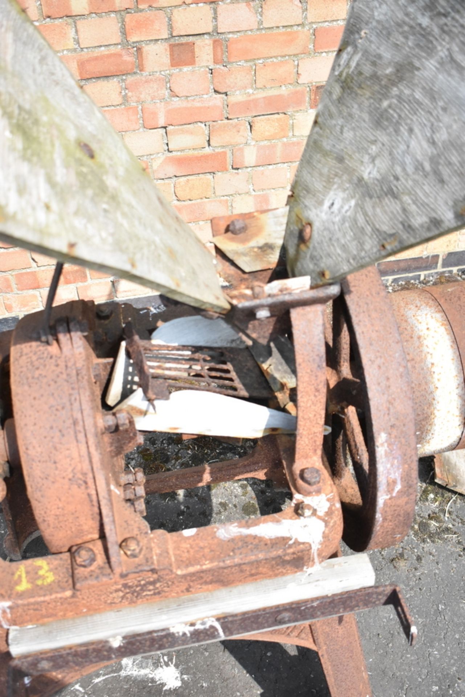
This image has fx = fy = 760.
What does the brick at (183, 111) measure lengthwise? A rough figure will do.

about 0.2 metres

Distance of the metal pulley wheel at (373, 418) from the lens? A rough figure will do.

about 1.2 metres

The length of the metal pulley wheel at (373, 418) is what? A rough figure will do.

about 0.5 metres

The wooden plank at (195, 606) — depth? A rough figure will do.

about 1.2 metres

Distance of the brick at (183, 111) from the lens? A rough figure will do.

about 2.2 metres

